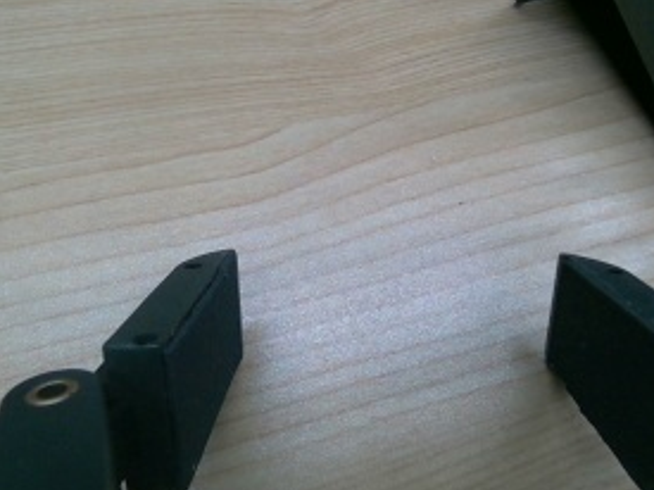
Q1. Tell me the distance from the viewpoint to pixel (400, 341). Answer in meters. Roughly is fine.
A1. 0.11 m

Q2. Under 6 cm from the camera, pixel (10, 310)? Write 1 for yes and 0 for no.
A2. 0

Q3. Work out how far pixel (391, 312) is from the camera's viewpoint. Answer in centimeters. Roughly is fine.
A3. 11 cm

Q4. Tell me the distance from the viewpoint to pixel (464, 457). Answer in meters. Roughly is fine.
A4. 0.10 m

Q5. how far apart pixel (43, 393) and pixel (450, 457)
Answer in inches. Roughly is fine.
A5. 3 in

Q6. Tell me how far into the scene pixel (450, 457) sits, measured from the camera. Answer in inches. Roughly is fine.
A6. 4 in

